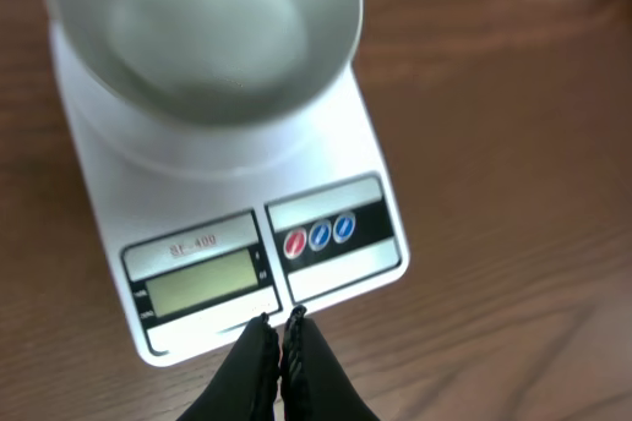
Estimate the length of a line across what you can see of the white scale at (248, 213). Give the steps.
Physical span ≈ 15.1 cm
Edge pixels: (90, 200), (369, 120)
Span in the image = √((369 − 90)² + (200 − 120)²) = 290 px
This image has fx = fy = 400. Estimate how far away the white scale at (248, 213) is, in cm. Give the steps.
Depth = focal length × physical span / span in the image = 400 × 15.1 / 290 = 20.8 cm
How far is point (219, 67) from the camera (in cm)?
19.3
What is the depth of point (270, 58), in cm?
19.9
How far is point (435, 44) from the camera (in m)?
0.273
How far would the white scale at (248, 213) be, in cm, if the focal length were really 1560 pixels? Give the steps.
Depth = focal length × physical span / span in the image = 1560 × 15.1 / 290 = 81.2 cm
